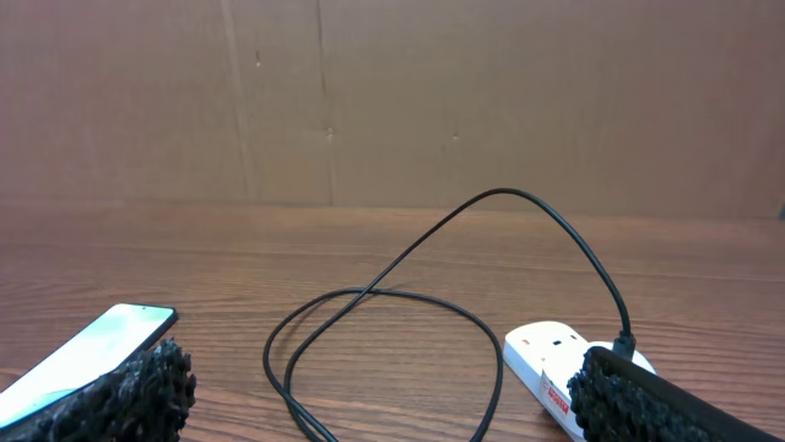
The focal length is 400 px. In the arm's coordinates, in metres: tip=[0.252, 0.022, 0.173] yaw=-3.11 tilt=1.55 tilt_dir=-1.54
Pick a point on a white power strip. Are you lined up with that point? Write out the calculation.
White power strip: at (546, 348)
Spot straight below the gripper: below the picture
Gap right in the picture ≈ 0.122 m
Gap up in the picture ≈ 0.171 m
Picture right, in the arm's axes = (cos(yaw), sin(yaw)) = (cos(-3.11), sin(-3.11)) = (-1.000, -0.032)
Picture up, in the arm's axes = (-sin(yaw), cos(yaw)) = (0.032, -1.000)
Move = gap right × picture right + gap up × picture up = 0.122 × (-1.000, -0.032) + 0.171 × (0.032, -1.000) = (-0.117, -0.175) m
New position = tip + move = (0.252, 0.022) + (-0.117, -0.175) = (0.135, -0.153) m
Length of the move = √((-0.117)² + (-0.175)²) = 0.211 m
Lined up (within 0.02 m)? 0.211 ≥ 0.02, so no
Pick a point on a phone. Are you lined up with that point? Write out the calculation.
Phone: at (129, 327)
Spot straight below the gripper: below the picture
Gap right in the picture ≈ -0.252 m
Gap up in the picture ≈ 0.222 m
Picture right, in the arm's axes = (cos(yaw), sin(yaw)) = (cos(-3.11), sin(-3.11)) = (-1.000, -0.032)
Picture up, in the arm's axes = (-sin(yaw), cos(yaw)) = (0.032, -1.000)
Move = gap right × picture right + gap up × picture up = -0.252 × (-1.000, -0.032) + 0.222 × (0.032, -1.000) = (0.259, -0.214) m
New position = tip + move = (0.252, 0.022) + (0.259, -0.214) = (0.511, -0.192) m
Length of the move = √(0.259² + (-0.214)²) = 0.336 m
Lined up (within 0.02 m)? 0.336 ≥ 0.02, so no
